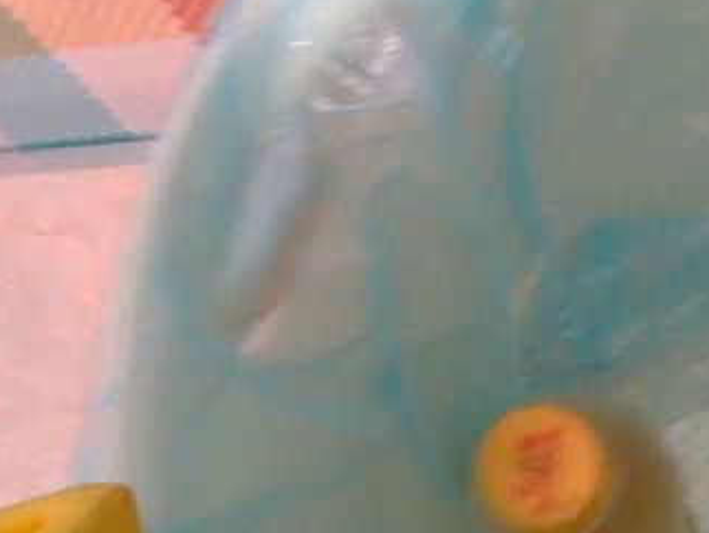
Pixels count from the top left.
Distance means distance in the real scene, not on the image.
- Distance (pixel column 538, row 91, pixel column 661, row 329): 6.8 inches
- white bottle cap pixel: not visible
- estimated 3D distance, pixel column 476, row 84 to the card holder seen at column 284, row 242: no card holder visible
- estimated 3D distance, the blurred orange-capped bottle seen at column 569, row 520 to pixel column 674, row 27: 5.3 inches
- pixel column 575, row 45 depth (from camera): 8.5 inches
